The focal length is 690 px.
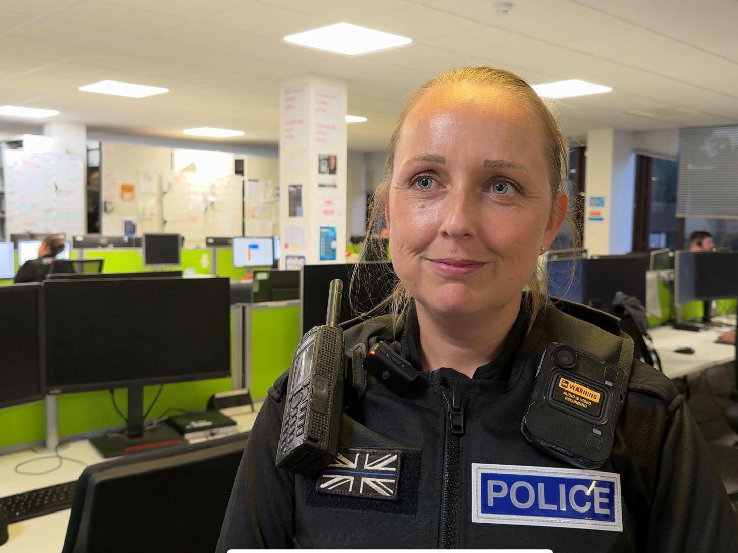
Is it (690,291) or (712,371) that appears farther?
(712,371)

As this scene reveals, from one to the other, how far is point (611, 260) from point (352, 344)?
11.5ft

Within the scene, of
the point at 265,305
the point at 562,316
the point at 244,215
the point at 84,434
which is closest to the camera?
the point at 562,316

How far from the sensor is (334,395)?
837mm

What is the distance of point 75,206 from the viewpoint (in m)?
10.0

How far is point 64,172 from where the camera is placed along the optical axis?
9860mm

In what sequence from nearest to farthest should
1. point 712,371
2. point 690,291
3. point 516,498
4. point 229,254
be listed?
point 516,498 < point 690,291 < point 712,371 < point 229,254

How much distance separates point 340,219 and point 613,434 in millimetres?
5765

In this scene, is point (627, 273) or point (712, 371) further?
point (712, 371)

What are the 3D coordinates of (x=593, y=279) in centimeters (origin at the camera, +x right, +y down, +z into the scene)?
(131, 2, 405)

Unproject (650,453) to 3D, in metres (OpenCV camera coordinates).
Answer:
(0.32, 0.20, 0.80)

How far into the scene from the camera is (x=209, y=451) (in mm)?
1203

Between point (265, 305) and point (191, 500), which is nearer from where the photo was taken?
point (191, 500)

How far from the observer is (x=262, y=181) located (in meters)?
11.8

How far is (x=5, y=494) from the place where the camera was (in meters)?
1.85

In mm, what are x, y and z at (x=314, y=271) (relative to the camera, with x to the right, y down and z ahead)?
(-221, -21, 2798)

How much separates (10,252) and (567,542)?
6562 millimetres

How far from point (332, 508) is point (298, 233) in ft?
18.3

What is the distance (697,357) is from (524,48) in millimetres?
2390

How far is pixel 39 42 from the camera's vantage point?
503cm

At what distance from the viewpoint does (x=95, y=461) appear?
2.09 meters

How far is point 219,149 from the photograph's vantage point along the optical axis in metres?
13.4

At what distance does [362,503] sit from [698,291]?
195 inches
